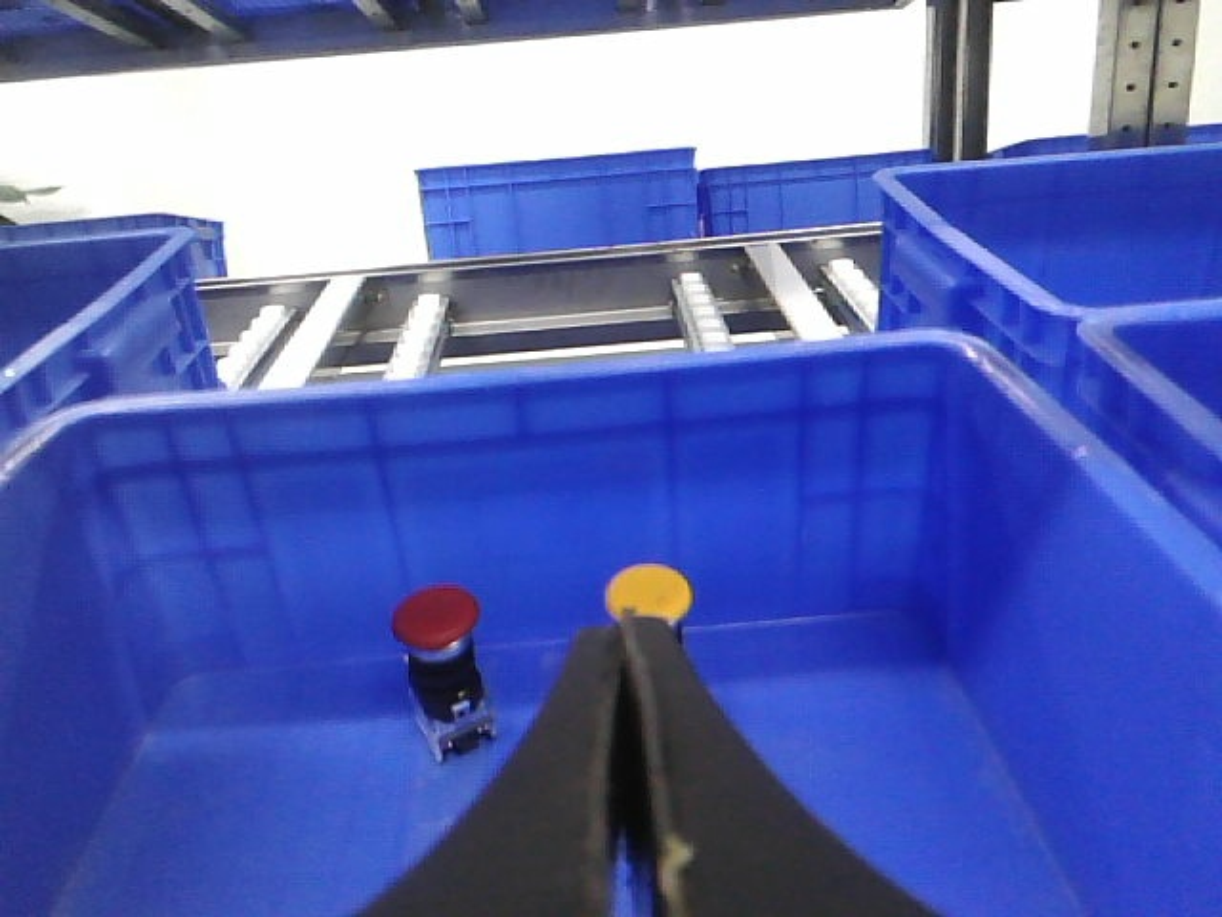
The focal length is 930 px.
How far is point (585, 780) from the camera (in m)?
0.079
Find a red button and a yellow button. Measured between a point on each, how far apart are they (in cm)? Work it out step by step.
Red button: at (434, 616), depth ≈ 40.5 cm
Yellow button: at (652, 591), depth ≈ 40.6 cm
Difference in the image plane ≈ 9.5 cm
Depth difference = 40.6 - 40.5 = 0.1 cm
Distance = √(difference in the image plane² + depth difference²) = √(9.5² + 0.1²) = 9.5 cm
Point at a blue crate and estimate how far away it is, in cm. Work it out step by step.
Position in the image: (587, 201)
Opposite edges: (424, 214), (696, 192)
Size in the image = √((696 - 424)² + (214 - 192)²) = 273 px
True size ≈ 38.7 cm
Depth = focal length × true size / size in the image = 930 × 38.7 / 273 = 131.8 cm
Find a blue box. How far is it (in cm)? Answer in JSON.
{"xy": [100, 314], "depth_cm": 54.5}
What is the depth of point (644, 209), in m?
1.339
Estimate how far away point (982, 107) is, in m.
1.652
